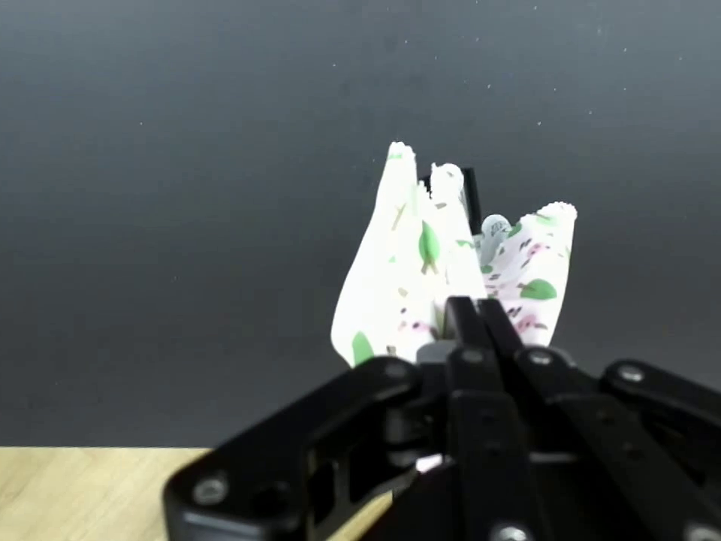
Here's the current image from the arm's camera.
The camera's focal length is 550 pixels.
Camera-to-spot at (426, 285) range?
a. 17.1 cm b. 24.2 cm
a

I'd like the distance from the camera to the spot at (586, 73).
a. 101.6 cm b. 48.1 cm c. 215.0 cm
b

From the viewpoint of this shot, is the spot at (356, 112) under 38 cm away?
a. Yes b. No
b

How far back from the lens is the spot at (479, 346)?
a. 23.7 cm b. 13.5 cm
b

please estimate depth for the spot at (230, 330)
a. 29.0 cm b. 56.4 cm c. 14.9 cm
b

